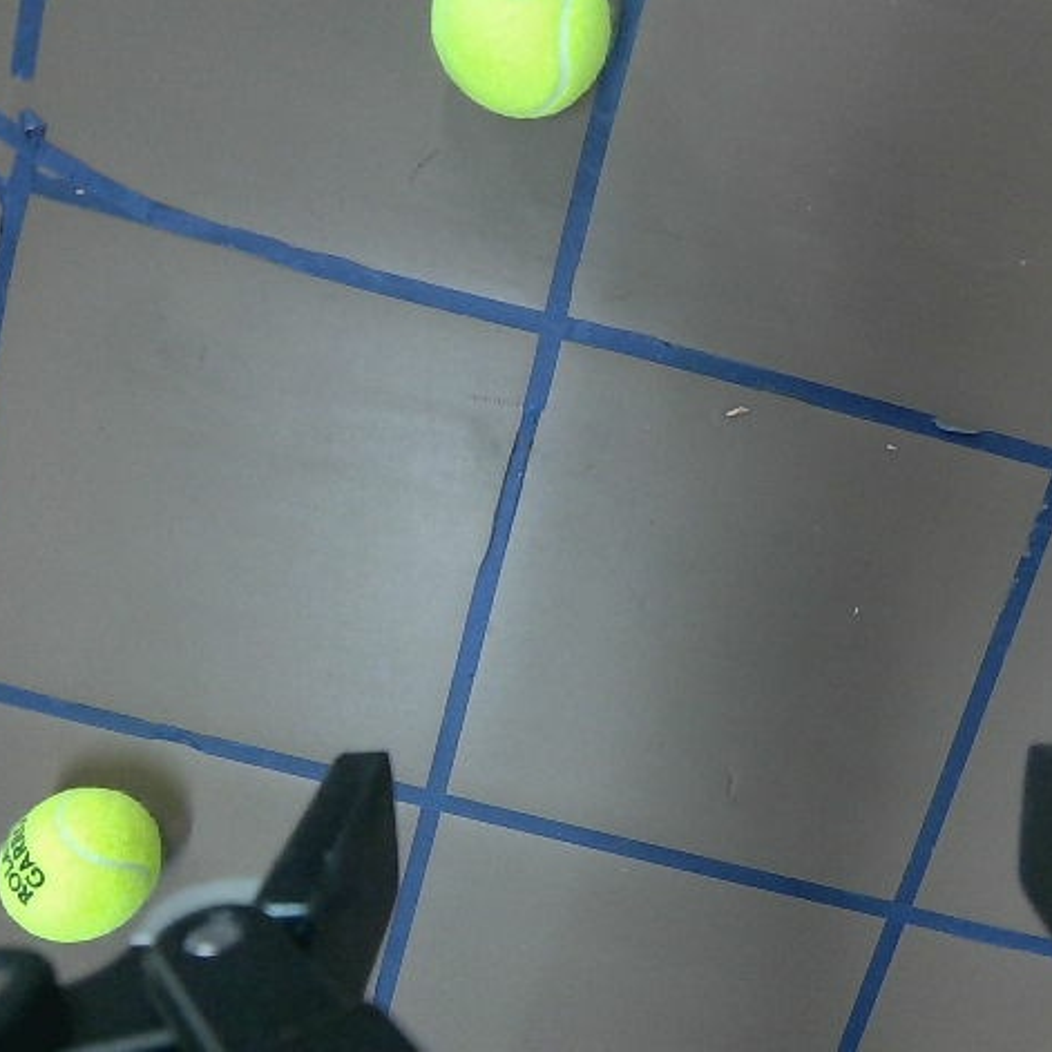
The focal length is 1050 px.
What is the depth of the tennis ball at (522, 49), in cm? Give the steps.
Actual size ≈ 6.5 cm
Endpoints: (436, 49), (608, 49)
Apparent size = 608 - 436 = 172 px
Depth = focal length * actual size / apparent size = 1050 * 6.5 / 172 = 39.7 cm
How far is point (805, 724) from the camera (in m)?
0.501
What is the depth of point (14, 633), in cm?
48.9
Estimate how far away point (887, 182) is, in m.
0.445
